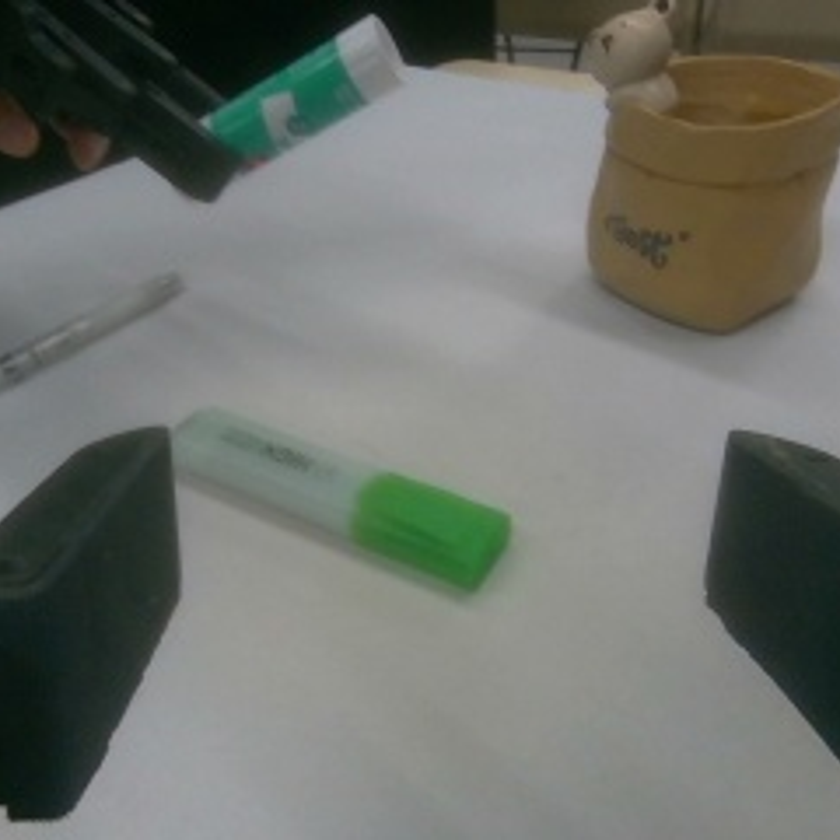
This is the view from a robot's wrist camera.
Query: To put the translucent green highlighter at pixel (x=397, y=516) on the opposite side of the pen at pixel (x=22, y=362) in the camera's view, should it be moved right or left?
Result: left
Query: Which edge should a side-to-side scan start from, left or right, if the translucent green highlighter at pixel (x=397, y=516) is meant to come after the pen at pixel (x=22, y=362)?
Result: left
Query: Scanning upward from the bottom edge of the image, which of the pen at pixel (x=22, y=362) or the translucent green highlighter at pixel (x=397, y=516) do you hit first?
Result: the translucent green highlighter
